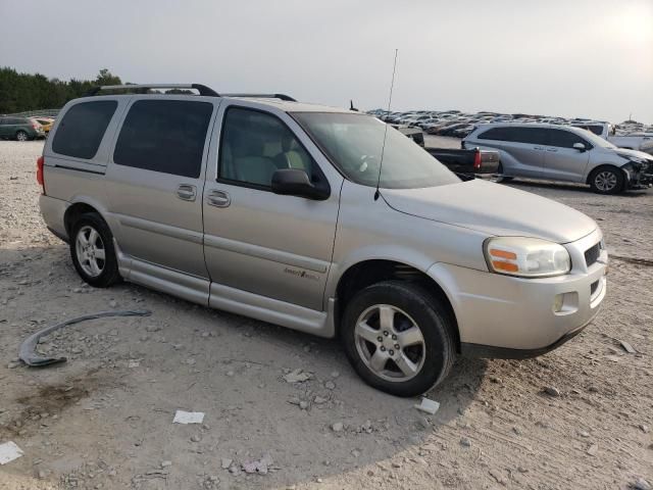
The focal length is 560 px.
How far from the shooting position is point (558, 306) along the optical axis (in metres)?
3.15

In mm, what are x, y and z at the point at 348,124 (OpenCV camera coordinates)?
(168, -925, 4309)

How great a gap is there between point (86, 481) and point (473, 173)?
7.84 meters

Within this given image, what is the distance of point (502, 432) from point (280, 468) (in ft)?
4.21

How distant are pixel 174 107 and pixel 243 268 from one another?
5.04ft

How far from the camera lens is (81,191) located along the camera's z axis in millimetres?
5137

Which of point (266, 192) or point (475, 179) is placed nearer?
point (266, 192)

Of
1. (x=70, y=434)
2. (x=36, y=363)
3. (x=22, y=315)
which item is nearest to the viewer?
(x=70, y=434)

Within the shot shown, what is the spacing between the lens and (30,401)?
3320mm

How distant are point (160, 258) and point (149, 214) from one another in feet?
1.21

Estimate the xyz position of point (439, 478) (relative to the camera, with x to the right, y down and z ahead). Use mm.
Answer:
(559, 1155, 2789)

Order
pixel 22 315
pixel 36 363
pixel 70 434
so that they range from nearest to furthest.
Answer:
pixel 70 434, pixel 36 363, pixel 22 315

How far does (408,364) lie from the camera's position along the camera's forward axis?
342 cm

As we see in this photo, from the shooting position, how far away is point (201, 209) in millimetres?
4191

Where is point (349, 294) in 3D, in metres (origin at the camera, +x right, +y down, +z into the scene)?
(0.15, 0.33, 3.77)

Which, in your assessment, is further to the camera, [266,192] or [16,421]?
[266,192]

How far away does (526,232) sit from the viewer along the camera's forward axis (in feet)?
10.7

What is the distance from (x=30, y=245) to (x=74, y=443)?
177 inches

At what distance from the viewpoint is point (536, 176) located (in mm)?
13820

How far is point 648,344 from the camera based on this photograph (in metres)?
4.37

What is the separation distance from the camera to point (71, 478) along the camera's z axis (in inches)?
105

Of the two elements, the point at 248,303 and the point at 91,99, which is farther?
the point at 91,99

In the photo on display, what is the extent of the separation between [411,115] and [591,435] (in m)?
63.4
